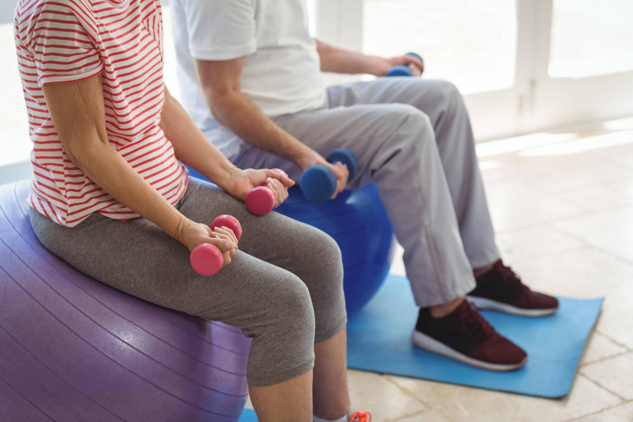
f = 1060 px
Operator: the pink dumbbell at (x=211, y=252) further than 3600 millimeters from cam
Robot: no
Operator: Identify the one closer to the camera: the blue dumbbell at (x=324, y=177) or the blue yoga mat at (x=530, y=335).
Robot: the blue dumbbell
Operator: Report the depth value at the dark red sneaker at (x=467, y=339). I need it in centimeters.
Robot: 294.0 centimeters
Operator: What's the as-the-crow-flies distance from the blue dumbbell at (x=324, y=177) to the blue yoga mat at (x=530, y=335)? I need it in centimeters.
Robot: 86.7 centimeters
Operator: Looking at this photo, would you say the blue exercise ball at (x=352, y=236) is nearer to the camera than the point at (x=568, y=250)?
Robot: yes
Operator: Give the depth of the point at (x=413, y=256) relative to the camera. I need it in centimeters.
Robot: 286.4 centimeters
